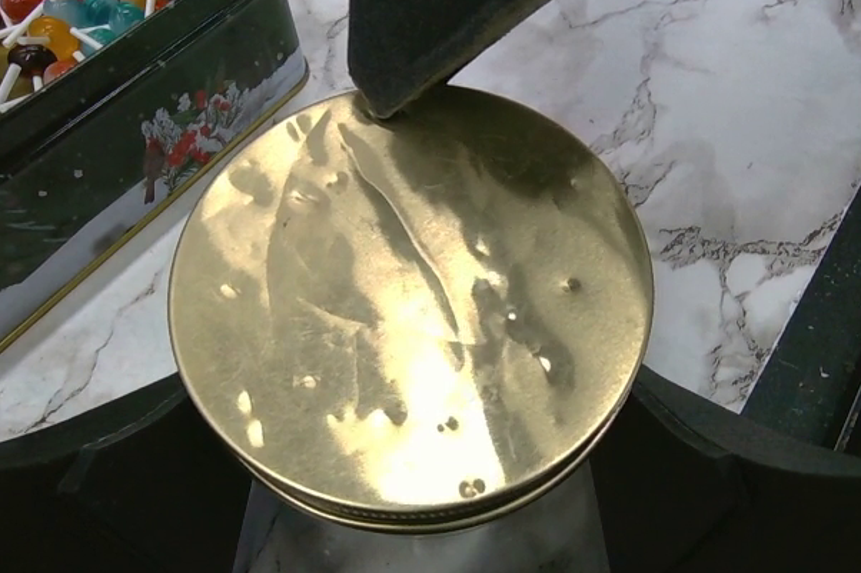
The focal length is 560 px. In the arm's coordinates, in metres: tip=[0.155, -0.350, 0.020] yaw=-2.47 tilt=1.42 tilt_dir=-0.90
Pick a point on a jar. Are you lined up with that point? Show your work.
Jar: pixel (415, 310)
Going straight down, the gripper lands at: (422, 345)
Error right in the image ≈ 0.001 m
Error up in the image ≈ -0.020 m, after correcting for the viewing angle (in raw pixels, the point is above the landing spot)
Image right, in the arm's axes = (cos(yaw), sin(yaw)) = (cos(-2.47), sin(-2.47)) = (-0.783, -0.622)
Image up, in the arm's axes = (-sin(yaw), cos(yaw)) = (0.622, -0.783)
Move = error right × image right + error up × image up = 0.001 × (-0.783, -0.622) + (-0.020) × (0.622, -0.783) = (-0.013, 0.015) m
Goal = tip + move = (0.155, -0.350) + (-0.013, 0.015) = (0.142, -0.335) m
Length of the move = √((-0.013)² + 0.015²) = 0.01985 m
Lined up (within 0.02 m)? 0.01985 < 0.02, so yes
